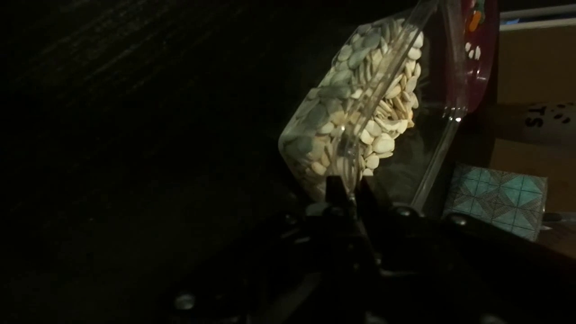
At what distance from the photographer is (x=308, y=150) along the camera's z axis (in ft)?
0.684

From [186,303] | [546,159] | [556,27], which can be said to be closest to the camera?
[186,303]

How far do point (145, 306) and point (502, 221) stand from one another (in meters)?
0.519

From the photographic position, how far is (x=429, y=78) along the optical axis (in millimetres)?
295

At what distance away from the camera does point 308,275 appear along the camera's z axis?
0.122 metres

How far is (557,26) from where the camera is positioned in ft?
3.380

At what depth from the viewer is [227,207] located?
0.206 m

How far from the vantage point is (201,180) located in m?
0.188

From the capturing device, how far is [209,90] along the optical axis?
0.181 metres

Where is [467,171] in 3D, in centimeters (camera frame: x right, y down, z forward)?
(29.6, 1.4, 55.3)

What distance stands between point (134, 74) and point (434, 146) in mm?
244

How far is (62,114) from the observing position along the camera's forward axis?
132 millimetres

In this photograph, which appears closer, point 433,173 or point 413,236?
point 413,236

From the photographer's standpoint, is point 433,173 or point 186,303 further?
point 433,173

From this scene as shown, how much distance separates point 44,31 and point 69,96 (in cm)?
2.4

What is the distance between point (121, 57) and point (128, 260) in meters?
0.096

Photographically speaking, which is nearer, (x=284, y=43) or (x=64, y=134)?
(x=64, y=134)

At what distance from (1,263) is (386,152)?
0.257 meters

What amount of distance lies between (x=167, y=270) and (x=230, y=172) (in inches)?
2.55

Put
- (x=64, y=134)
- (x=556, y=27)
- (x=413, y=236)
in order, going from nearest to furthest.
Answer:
(x=413, y=236) → (x=64, y=134) → (x=556, y=27)

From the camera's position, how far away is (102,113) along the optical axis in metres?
0.143

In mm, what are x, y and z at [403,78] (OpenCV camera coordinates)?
(93, -70, 272)

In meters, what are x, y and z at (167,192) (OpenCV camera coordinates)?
(-0.064, 0.015, 0.172)
